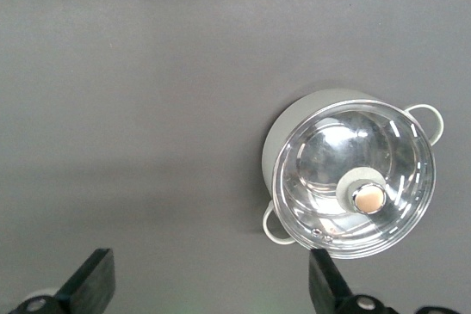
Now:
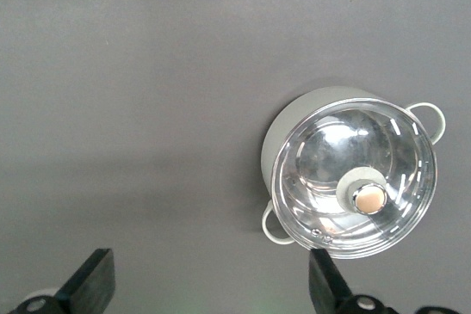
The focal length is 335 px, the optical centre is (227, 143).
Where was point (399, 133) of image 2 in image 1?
[398, 135]
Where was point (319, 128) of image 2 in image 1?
[320, 130]
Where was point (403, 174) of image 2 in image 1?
[402, 175]
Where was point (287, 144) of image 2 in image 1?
[287, 145]
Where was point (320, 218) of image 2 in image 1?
[320, 219]
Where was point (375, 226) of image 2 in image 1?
[375, 227]
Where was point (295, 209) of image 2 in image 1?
[296, 210]
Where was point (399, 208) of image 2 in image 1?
[399, 208]
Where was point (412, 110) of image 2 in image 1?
[410, 112]
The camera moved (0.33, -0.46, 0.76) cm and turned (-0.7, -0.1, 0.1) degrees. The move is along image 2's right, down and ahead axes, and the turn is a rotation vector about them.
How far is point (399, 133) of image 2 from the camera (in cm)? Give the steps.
In image 1: (398, 135)
Lens distortion: small
With the camera's turn undone = (398, 135) rotated by (0.7, 0.1, -0.1) degrees = (399, 131)
Shift in y = 131 - 133 = -2 px, too small to triangulate
Estimated depth ≈ 51.4 cm
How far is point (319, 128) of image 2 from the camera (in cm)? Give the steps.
In image 1: (320, 130)
Lens distortion: small
With the camera's turn undone = (320, 130) rotated by (0.7, 0.1, -0.1) degrees = (321, 126)
Shift in x = 321 - 319 = 2 px, too small to triangulate
Estimated depth ≈ 52.2 cm
